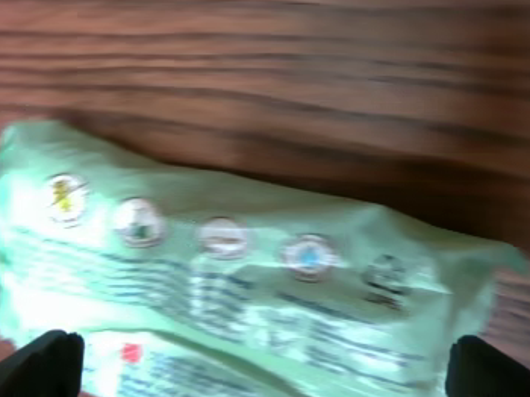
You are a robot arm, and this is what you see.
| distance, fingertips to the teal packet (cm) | 1.5 |
